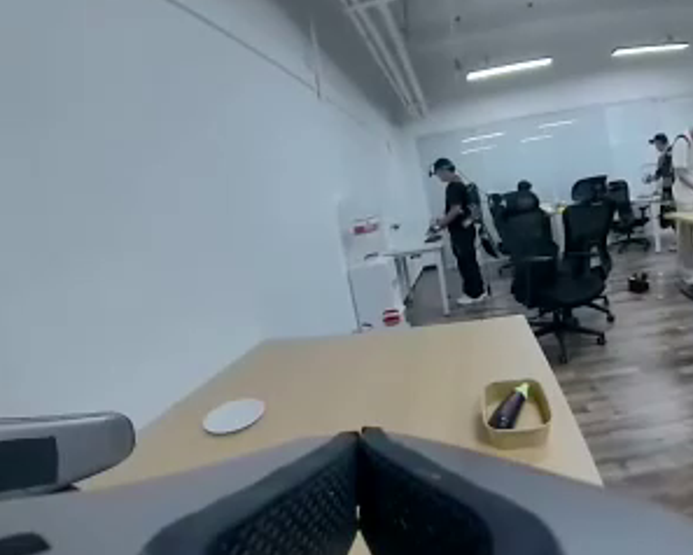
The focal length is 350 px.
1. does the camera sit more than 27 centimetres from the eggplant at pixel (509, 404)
Yes.
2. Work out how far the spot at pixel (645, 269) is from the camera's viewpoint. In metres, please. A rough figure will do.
~3.17 metres.
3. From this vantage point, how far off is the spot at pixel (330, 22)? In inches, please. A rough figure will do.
~104 inches.
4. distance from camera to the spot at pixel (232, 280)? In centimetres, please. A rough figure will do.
~128 centimetres.
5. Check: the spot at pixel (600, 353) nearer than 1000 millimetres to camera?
No.
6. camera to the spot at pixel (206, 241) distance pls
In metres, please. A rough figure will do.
~1.18 metres.
